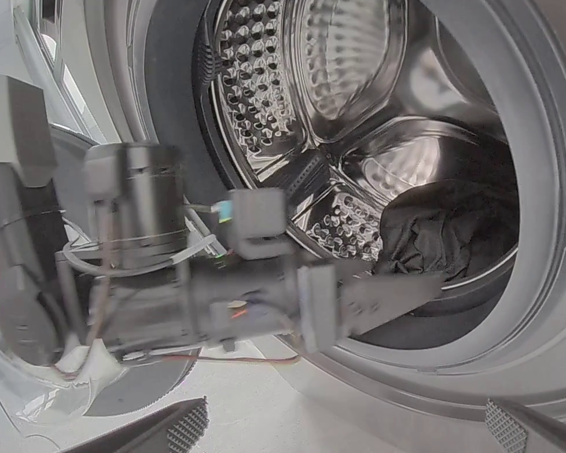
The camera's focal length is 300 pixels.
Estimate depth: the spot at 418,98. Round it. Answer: about 35 cm
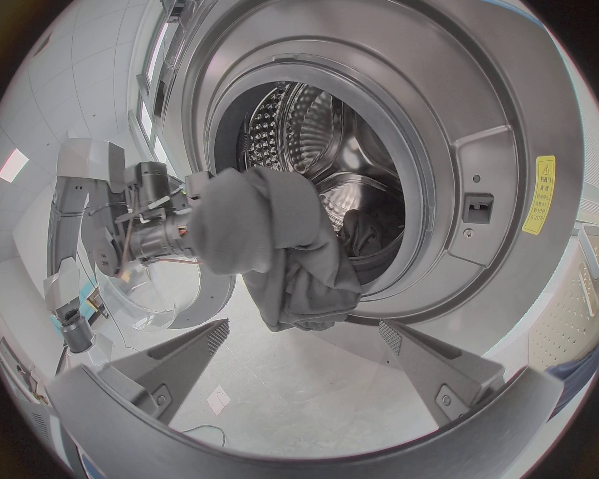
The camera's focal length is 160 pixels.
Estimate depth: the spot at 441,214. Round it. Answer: about 10 cm
